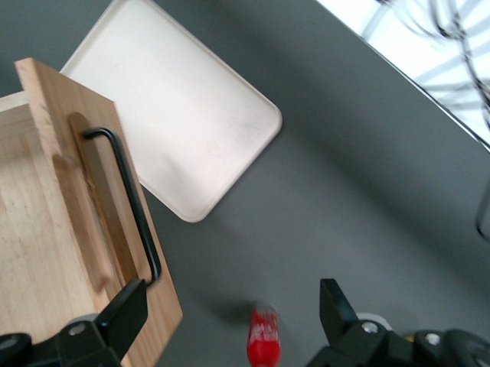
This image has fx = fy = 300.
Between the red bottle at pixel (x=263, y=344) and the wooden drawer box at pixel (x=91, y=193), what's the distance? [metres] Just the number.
0.340

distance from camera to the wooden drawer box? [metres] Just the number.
0.241

